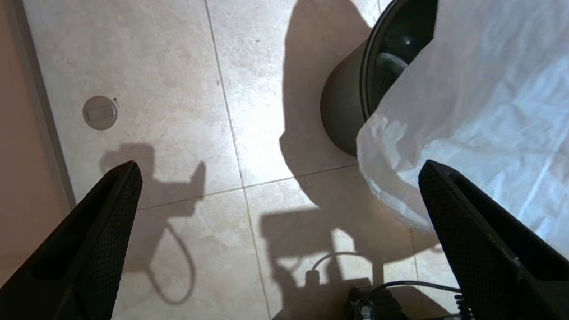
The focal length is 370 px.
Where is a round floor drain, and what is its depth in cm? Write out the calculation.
Position in the image: (100, 112)
Opposite edges: (82, 112), (118, 112)
Size in pixels = 118 - 82 = 36 px
Actual size ≈ 6.1 cm
Distance from the camera = focal length * actual size / size in pixels = 370 * 6.1 / 36 = 62.7 cm
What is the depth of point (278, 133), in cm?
67.9
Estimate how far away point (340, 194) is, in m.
0.700
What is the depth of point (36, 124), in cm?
58.1
